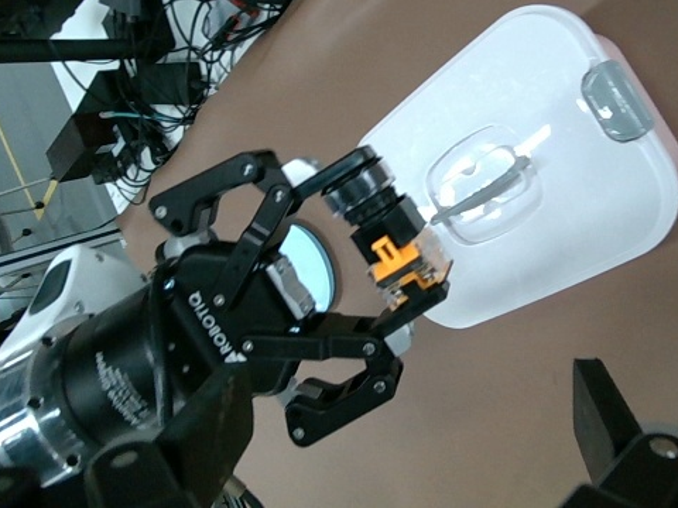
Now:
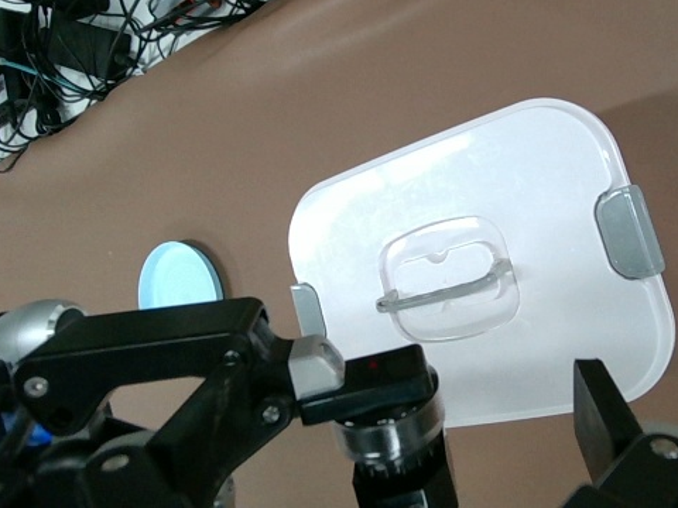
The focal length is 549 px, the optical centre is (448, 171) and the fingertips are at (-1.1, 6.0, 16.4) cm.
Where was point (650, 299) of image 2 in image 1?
[647, 156]
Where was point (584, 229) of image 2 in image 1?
[577, 111]
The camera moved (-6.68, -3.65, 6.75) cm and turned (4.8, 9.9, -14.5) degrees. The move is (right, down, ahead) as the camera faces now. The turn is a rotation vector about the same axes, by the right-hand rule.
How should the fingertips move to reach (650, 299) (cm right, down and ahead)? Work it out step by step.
In image 1: (647, 156)
Lens distortion: small
Corrected for the turn = (647, 156) rotated by (-4.8, -9.9, 14.5) degrees = (538, 238)
Shift in x = 538 − 650 = -112 px
Pixels from centre = 538 − 448 = 90 px
Depth = (focal length × move right − pixels from centre × move ahead) / shift = (549 × (-6.68) − 90 × 6.75) / (-112) = (-3667.32 − 607.5) / (-112) = -4274.82 / (-112) = 38.2 cm
Right of the camera ≈ 14.2 cm
Down from the camera ≈ 9.0 cm
From the fingertips = (right, down, depth) − fingertips = (14.2, 9.0, 38.2) − (-1.1, 6.0, 16.4) = (15.3, 3.0, 21.8) cm
Would closing now pinch that exact spot? no
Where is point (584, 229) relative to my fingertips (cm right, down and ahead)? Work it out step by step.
In image 1: (577, 111)
Lens distortion: small
Corrected for the turn = (577, 111) rotated by (-4.8, -9.9, 14.5) degrees = (485, 179)
Shift in x = 485 − 584 = -99 px
Pixels from centre = 485 − 448 = 37 px
Depth = (focal length × move right − pixels from centre × move ahead) / shift = (549 × (-6.68) − 37 × 6.75) / (-99) = (-3667.32 − 249.75) / (-99) = -3917.07 / (-99) = 39.6 cm
Right of the camera = (x − centre x) × depth / focal length = (584 − 448) × 39.6 / 549 = 9.8 cm
Down from the camera = (y − centre y) × depth / focal length = (229 − 171) × 39.6 / 549 = 4.2 cm
From the fingertips = (right, down, depth) − fingertips = (9.8, 4.2, 39.6) − (-1.1, 6.0, 16.4) = (10.9, -1.8, 23.2) cm
Would closing now pinch that exact spot? no
